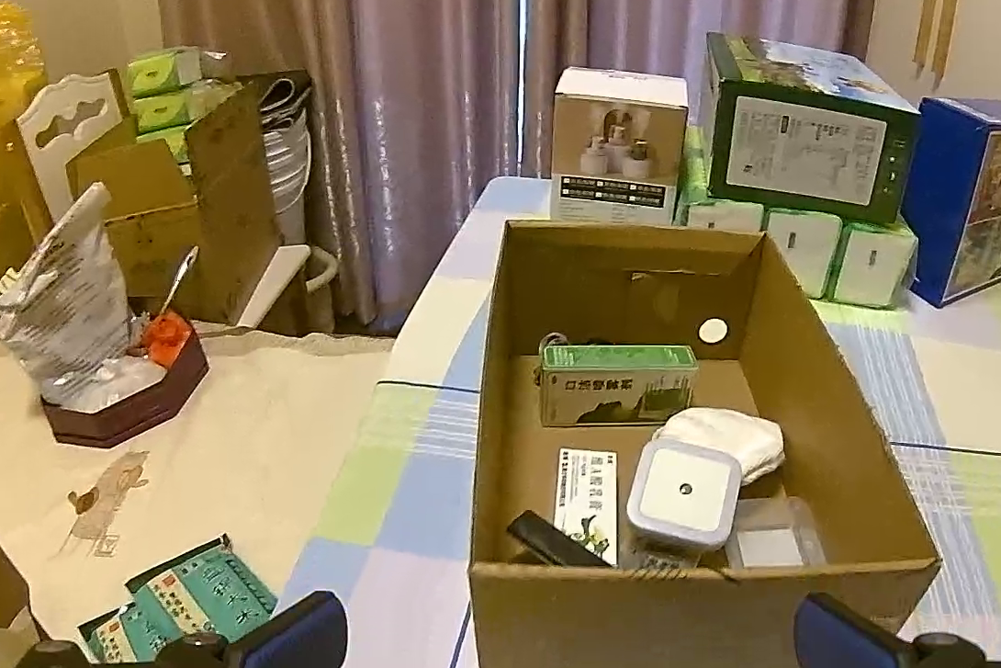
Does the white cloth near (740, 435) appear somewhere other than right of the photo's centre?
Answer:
No
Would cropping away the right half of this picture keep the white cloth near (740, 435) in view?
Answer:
No
